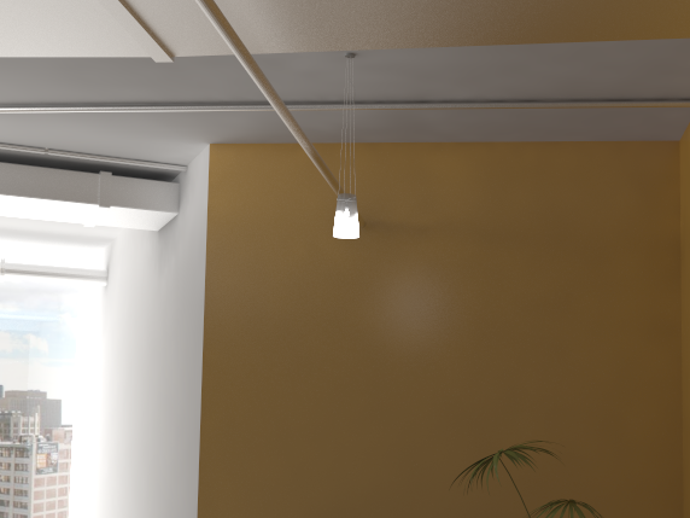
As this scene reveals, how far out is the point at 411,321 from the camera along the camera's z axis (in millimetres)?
9006

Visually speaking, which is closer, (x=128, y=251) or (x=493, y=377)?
(x=493, y=377)

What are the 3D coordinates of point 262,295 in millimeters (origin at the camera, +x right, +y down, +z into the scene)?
(-698, 314, 9249)

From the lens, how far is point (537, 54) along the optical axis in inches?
280

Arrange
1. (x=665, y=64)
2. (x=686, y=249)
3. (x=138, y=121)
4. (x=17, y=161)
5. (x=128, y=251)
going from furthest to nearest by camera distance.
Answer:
(x=128, y=251) → (x=17, y=161) → (x=138, y=121) → (x=686, y=249) → (x=665, y=64)

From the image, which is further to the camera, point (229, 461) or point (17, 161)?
point (17, 161)

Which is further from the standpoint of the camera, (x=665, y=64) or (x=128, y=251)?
(x=128, y=251)

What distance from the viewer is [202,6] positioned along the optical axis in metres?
4.70

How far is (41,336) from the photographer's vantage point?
16.6m

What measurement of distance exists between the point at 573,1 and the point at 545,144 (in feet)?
12.9

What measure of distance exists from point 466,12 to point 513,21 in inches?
10.5

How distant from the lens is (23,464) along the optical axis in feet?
53.4

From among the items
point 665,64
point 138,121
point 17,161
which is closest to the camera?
point 665,64

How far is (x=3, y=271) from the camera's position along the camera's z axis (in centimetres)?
1400

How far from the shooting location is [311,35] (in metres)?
5.71

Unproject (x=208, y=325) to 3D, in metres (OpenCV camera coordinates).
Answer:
(-1.16, 0.57, 9.28)

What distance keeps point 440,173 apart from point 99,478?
7.20 metres

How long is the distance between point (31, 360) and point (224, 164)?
827cm

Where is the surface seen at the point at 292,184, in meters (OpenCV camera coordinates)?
(-0.44, -0.64, 9.37)

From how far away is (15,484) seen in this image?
16.2 metres

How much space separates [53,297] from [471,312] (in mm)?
9570

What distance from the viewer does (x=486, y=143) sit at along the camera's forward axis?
9.17 metres

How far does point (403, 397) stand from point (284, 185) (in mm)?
2106
